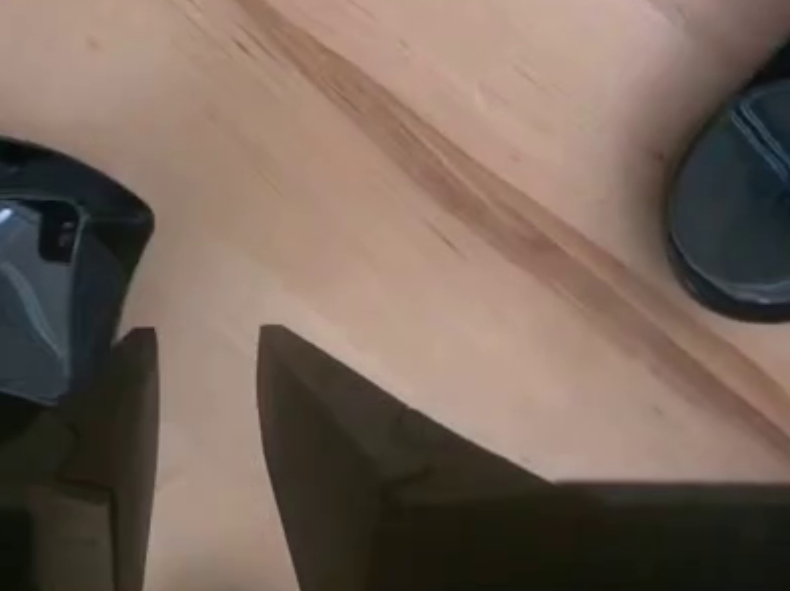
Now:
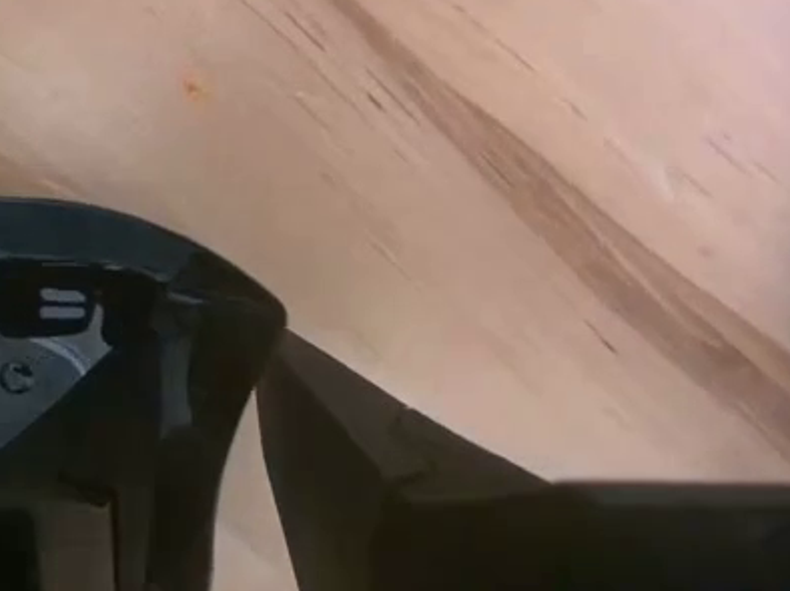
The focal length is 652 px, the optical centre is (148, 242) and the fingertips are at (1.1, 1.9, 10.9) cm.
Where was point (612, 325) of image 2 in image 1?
[446, 222]
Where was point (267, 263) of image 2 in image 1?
[158, 186]
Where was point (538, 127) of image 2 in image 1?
[376, 60]
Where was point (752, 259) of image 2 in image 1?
[554, 161]
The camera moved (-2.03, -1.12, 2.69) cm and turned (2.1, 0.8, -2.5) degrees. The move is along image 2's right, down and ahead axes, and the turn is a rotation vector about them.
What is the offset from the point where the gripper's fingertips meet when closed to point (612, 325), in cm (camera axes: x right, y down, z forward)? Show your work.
In image 1: (446, 222)
Lens distortion: small
Corrected for the turn = (446, 222) rotated by (-2.1, -0.8, 2.5) degrees = (435, 259)
Parallax in x = 435 − 612 = -177 px
Pixels from centre = 435 − 148 = 287 px
Depth = (focal length × move right − pixels from centre × move ahead) ÷ parallax = (652 × (-2.03) − 287 × 2.69) ÷ (-177) = (-1323.56 − 772.03) ÷ (-177) = -2095.59 ÷ (-177) = 11.8 cm
Right of the camera = (x − centre x) × depth ÷ focal length = (612 − 148) × 11.8 ÷ 652 = 8.4 cm
Down from the camera = (y − centre y) × depth ÷ focal length = (325 − 242) × 11.8 ÷ 652 = 1.5 cm
Offset = (right, down, depth) − fingertips = (8.4, 1.5, 11.8) − (1.1, 1.9, 10.9) = (7.3, -0.4, 0.9) cm
Would the fingertips close on that exact spot? no
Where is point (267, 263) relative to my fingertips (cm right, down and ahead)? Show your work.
In image 1: (158, 186)
Lens distortion: small
Corrected for the turn = (158, 186) rotated by (-2.1, -0.8, 2.5) degrees = (151, 210)
Parallax in x = 151 − 267 = -116 px
Pixels from centre = 151 − 148 = 3 px
Depth = (focal length × move right − pixels from centre × move ahead) ÷ parallax = (652 × (-2.03) − 3 × 2.69) ÷ (-116) = (-1323.56 − 8.07) ÷ (-116) = -1331.63 ÷ (-116) = 11.5 cm
Right of the camera = (x − centre x) × depth ÷ focal length = (267 − 148) × 11.5 ÷ 652 = 2.1 cm
Down from the camera = (y − centre y) × depth ÷ focal length = (263 − 242) × 11.5 ÷ 652 = 0.4 cm
Offset = (right, down, depth) − fingertips = (2.1, 0.4, 11.5) − (1.1, 1.9, 10.9) = (1.0, -1.5, 0.6) cm
Would the fingertips close on that exact spot? maybe
